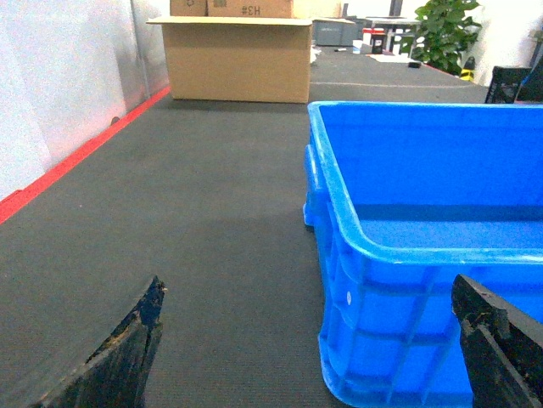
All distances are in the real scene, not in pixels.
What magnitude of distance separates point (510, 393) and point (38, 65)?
0.86 metres

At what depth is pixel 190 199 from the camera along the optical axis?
0.58 m

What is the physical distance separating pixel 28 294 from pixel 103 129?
2.101ft

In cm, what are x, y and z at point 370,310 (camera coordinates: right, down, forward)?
(5.8, 6.4, 22.2)

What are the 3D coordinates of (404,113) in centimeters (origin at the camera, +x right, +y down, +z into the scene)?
(16.8, -13.2, 46.4)

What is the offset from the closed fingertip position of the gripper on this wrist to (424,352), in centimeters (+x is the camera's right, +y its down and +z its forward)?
(9.4, 7.8, 14.2)

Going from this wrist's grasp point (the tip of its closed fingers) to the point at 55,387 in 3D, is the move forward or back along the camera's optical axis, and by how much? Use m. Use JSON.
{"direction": "back", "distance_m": 0.036}

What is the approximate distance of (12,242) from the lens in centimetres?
47.1

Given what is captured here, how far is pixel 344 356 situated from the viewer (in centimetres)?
26.7

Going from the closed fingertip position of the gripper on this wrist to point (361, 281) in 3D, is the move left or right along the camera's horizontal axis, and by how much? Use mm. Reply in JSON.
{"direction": "right", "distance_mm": 40}

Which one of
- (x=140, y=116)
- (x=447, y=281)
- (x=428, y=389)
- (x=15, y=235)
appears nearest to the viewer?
(x=447, y=281)

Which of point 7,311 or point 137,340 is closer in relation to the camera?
point 137,340

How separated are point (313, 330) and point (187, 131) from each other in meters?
0.69

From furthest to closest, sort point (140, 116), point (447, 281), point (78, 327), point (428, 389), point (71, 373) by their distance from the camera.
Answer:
1. point (140, 116)
2. point (78, 327)
3. point (428, 389)
4. point (447, 281)
5. point (71, 373)

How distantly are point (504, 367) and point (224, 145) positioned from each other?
30.49 inches

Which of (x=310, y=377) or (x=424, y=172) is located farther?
(x=424, y=172)

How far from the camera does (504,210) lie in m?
0.53

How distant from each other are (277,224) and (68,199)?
0.36 metres

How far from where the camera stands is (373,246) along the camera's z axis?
0.20m

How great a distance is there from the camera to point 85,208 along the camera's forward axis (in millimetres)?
554

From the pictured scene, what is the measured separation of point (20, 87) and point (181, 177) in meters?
0.33

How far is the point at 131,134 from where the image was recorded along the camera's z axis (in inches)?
34.12

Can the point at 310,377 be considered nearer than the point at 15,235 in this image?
Yes

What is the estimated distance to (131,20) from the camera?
3.436 feet

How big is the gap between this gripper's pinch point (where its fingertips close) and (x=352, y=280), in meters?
0.12

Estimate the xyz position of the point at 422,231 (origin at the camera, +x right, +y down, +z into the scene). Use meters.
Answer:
(0.203, 0.029, 0.490)

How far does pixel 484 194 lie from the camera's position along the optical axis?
1.752 feet
